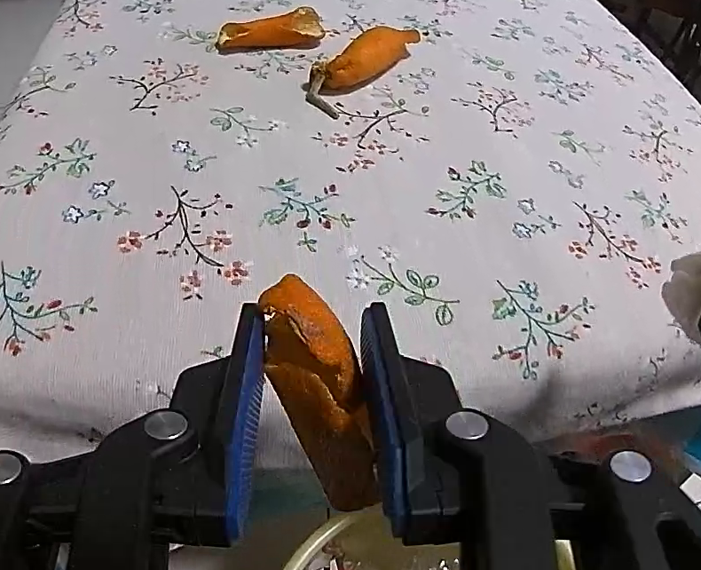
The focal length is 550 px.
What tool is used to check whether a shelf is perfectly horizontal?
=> A spirit level
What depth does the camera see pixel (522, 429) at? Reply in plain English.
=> Its depth is about 21.5 centimeters.
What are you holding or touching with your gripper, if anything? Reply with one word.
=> Peel
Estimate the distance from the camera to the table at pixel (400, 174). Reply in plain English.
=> Its depth is about 25.8 centimeters.
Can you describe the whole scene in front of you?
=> A table covered with a pale cloth printed with sprigs of flowers, berries and leaves fills most of the view, with two orange, peel-like pieces near the far end. In front, black jaws with blue pads are around another orange piece near the table's edge. Below that, the rim of a yellowish container is partly visible, and a white object shows at the right edge.
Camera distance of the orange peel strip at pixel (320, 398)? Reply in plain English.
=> Maybe 11.4 centimeters.
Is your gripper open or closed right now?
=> Partly closed, around an object
